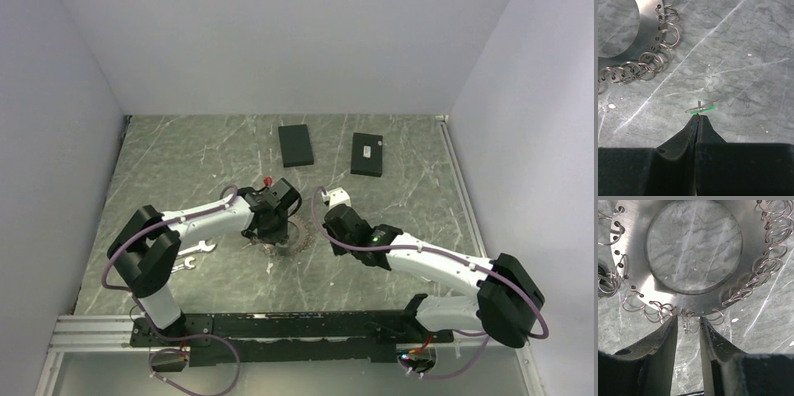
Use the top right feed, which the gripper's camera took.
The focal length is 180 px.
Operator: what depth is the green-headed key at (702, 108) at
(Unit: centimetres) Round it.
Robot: Approximately 21 cm.
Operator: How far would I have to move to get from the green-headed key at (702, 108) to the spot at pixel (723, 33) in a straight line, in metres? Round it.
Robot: Roughly 0.09 m.
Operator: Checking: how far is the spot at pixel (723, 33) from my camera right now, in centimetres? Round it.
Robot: Its depth is about 20 cm.
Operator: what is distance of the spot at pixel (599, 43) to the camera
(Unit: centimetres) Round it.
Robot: 20 cm, roughly.
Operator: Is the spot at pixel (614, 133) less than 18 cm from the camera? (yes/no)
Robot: No
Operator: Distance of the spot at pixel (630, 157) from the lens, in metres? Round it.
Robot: About 0.03 m from the camera.
